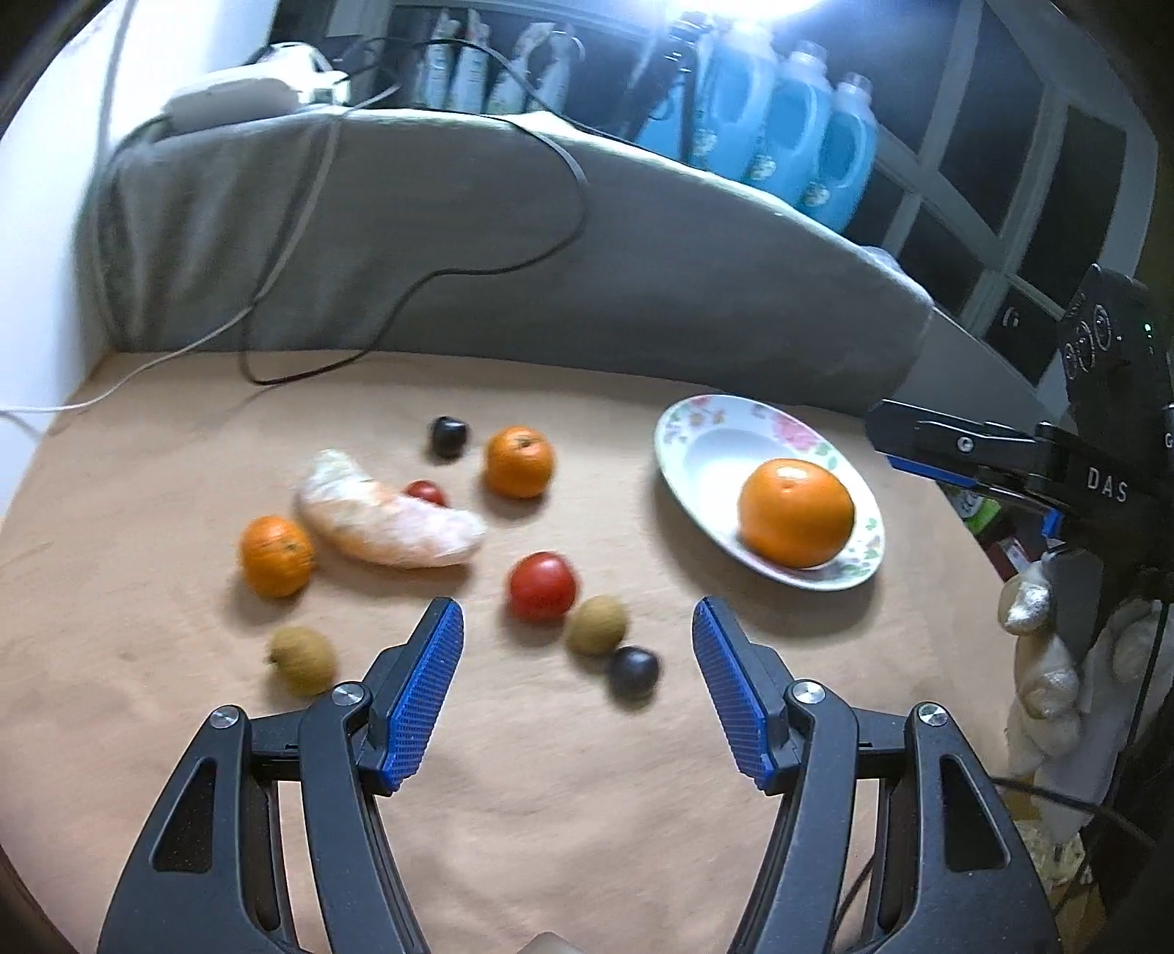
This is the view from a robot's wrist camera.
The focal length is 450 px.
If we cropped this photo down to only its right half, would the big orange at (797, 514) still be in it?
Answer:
yes
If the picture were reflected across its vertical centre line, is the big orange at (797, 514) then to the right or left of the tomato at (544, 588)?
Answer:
left
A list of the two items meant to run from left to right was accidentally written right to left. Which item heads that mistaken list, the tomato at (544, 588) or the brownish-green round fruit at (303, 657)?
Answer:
the tomato
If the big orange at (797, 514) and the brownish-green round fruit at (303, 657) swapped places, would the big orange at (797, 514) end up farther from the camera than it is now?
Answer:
no
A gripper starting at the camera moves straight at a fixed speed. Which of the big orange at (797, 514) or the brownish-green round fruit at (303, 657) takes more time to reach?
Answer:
the big orange
